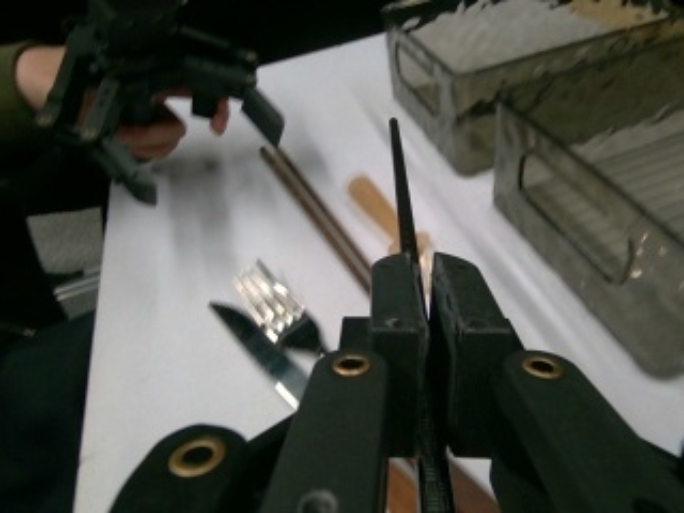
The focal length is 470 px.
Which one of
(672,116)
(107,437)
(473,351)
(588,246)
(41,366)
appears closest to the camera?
(473,351)

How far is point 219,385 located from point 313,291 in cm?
7.3

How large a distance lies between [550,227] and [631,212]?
2.47 inches

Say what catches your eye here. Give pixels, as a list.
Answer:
- black chopstick [400, 193]

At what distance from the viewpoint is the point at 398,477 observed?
185 millimetres

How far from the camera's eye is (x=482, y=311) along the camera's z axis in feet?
0.25

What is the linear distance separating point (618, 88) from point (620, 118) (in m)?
0.02

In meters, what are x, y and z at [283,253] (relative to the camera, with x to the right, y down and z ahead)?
(-0.038, -0.002, 0.307)

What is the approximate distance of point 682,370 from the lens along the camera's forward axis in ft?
0.64

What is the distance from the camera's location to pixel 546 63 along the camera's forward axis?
0.905 feet

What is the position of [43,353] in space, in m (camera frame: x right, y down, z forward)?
(-0.229, 0.075, 0.373)

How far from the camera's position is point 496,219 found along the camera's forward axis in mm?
290

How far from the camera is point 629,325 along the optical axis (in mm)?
202

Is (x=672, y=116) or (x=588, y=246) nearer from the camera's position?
(x=588, y=246)

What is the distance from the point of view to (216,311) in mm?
280

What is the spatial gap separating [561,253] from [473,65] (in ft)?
0.87

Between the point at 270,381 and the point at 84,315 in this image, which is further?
the point at 84,315

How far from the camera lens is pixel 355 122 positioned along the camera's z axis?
41.0 cm
